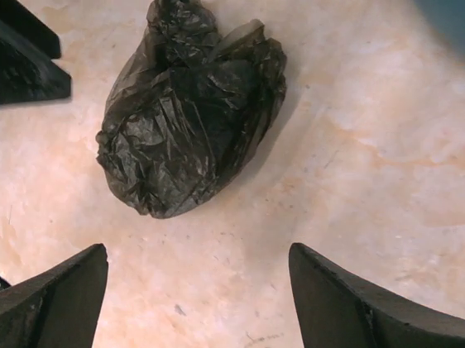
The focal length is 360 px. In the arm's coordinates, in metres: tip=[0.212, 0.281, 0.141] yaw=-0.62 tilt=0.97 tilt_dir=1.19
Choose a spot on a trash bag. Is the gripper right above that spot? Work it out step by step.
Trash bag: at (195, 99)
Where the gripper would land: (253, 237)
Error right in the picture ≈ -0.025 m
Error up in the picture ≈ 0.088 m
Picture right, in the arm's axes = (cos(yaw), sin(yaw)) = (cos(-0.62), sin(-0.62)) = (0.814, -0.581)
Picture up, in the arm's axes = (-sin(yaw), cos(yaw)) = (0.581, 0.814)
Move = error right × picture right + error up × picture up = -0.025 × (0.814, -0.581) + 0.088 × (0.581, 0.814) = (0.031, 0.086) m
New position = tip + move = (0.212, 0.281) + (0.031, 0.086) = (0.243, 0.367) m
Distance to move = √(0.031² + 0.086²) = 0.091 m
Lined up (within 0.02 m)? 0.091 ≥ 0.02, so no
